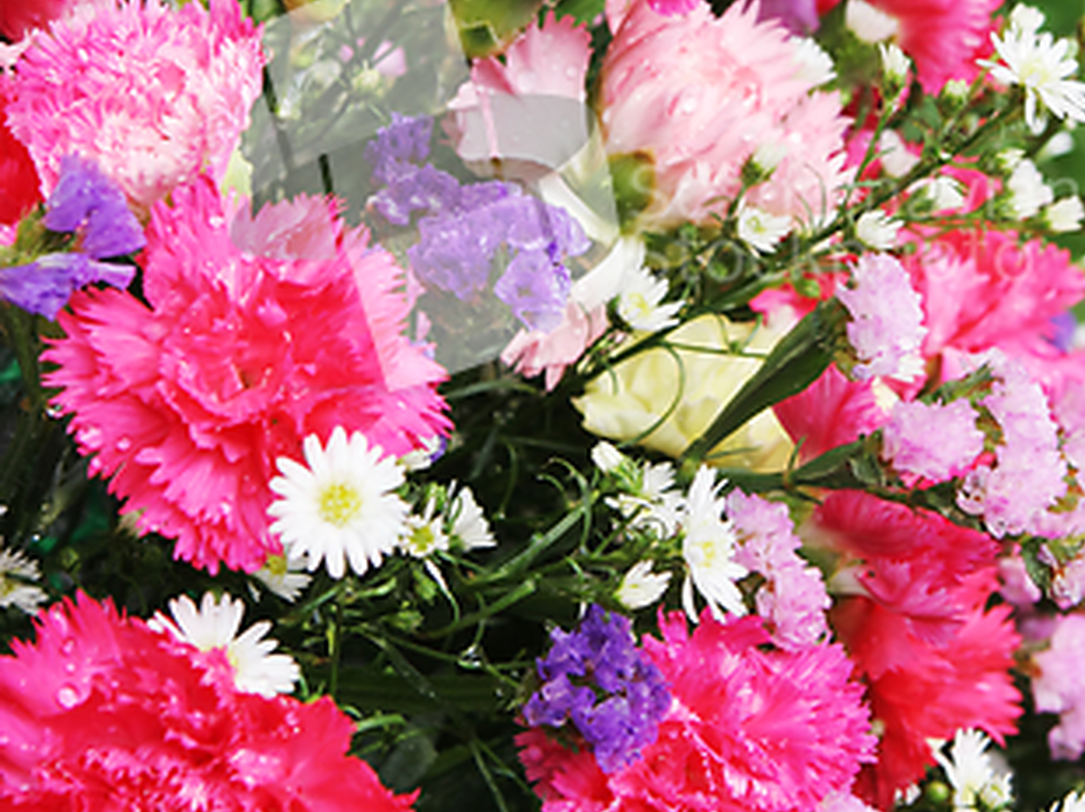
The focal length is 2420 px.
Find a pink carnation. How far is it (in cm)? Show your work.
Pixel: (239, 365)
Edges: (92, 470), (390, 260)
Size in the image = √((390 − 92)² + (470 − 260)²) = 365 px
Real size ≈ 6.2 cm
Depth = focal length × real size / size in the image = 2420 × 6.2 / 365 = 41.1 cm
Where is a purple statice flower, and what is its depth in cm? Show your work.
Pixel: (600, 687)
Edges: (575, 628), (635, 761)
Size in the image = √((635 − 575)² + (761 − 628)²) = 146 px
Real size ≈ 2.7 cm
Depth = focal length × real size / size in the image = 2420 × 2.7 / 146 = 44.8 cm
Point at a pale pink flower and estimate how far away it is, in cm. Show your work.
Pixel: (722, 113)
Edges: (607, 54), (841, 176)
Size in the image = √((841 − 607)² + (176 − 54)²) = 264 px
Real size ≈ 5.1 cm
Depth = focal length × real size / size in the image = 2420 × 5.1 / 264 = 46.8 cm
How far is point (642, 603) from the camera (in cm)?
44.2
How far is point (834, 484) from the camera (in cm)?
46.3
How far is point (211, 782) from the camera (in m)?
0.41
